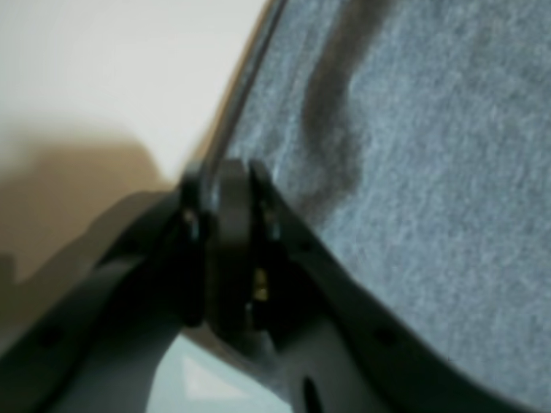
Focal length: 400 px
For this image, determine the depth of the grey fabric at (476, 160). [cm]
17.2

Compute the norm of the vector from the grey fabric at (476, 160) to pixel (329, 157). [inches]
2.4

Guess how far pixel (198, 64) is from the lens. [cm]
15.0

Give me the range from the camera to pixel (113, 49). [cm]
14.3

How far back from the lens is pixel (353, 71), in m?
0.158

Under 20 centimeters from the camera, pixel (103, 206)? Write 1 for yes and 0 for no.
1

